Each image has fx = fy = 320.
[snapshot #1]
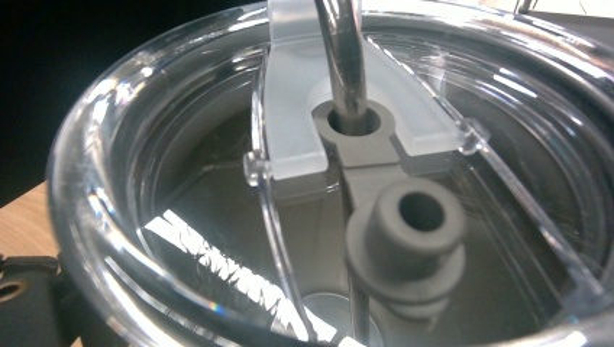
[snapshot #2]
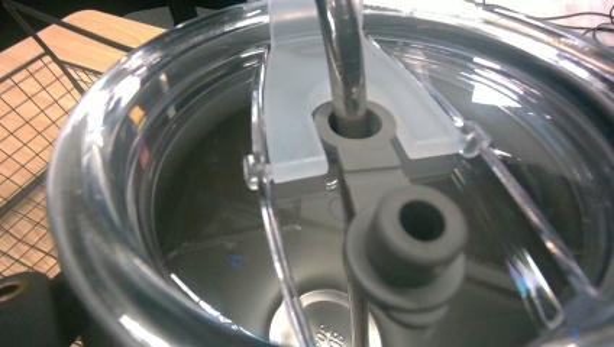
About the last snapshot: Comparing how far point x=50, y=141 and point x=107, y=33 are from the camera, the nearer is point x=50, y=141.
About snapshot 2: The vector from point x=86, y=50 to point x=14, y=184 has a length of 8.1 in.
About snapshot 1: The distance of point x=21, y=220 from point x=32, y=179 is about 4.2 in.
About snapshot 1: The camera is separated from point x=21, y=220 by 16.3 in.
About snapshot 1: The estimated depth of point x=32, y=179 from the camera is 19.3 in.
